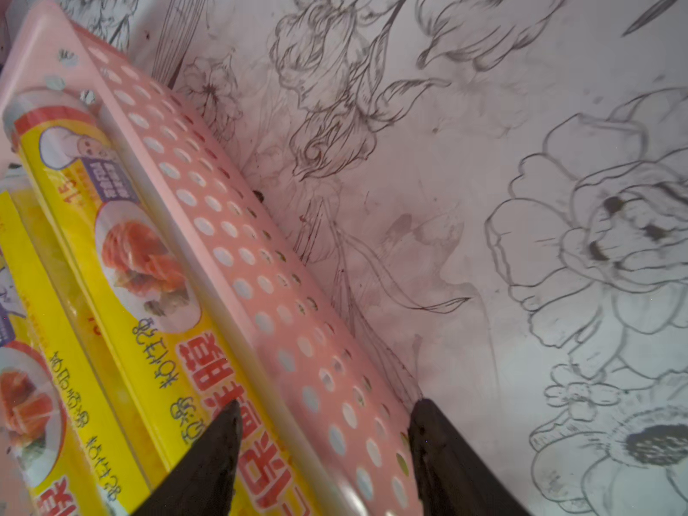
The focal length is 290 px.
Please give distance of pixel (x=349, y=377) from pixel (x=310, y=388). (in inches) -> The distance of pixel (x=349, y=377) from pixel (x=310, y=388) is about 1.1 in.
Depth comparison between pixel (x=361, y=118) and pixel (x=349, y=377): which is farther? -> Between pixel (x=361, y=118) and pixel (x=349, y=377), the object deeper in the scene is pixel (x=361, y=118).
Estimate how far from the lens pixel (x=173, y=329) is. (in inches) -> Pixel (x=173, y=329) sits 4.5 in from the camera.
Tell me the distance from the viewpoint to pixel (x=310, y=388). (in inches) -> In this image, the depth of pixel (x=310, y=388) is roughly 4.0 in.
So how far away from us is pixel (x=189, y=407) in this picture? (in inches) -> Seen from the camera, pixel (x=189, y=407) lies at a depth of 4.1 in.
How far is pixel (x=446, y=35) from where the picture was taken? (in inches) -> In this image, the depth of pixel (x=446, y=35) is roughly 5.7 in.
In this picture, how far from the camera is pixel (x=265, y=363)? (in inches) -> The distance from the camera to pixel (x=265, y=363) is 3.6 in.
